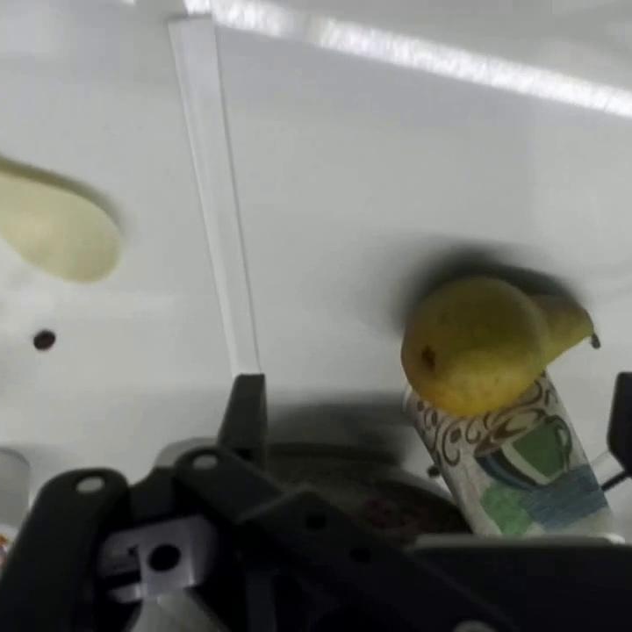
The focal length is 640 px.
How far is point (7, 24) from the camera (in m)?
0.196
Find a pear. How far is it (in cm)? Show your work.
Location: (489, 332)
Endpoints: (452, 281), (526, 389)
Span in pixels = √((526 − 452)² + (389 − 281)²) = 131 px
Actual span ≈ 6.0 cm
Depth = focal length × actual span ÷ span in pixels = 640 × 6.0 ÷ 131 = 29.3 cm
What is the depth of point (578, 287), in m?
0.337
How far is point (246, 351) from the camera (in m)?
0.316
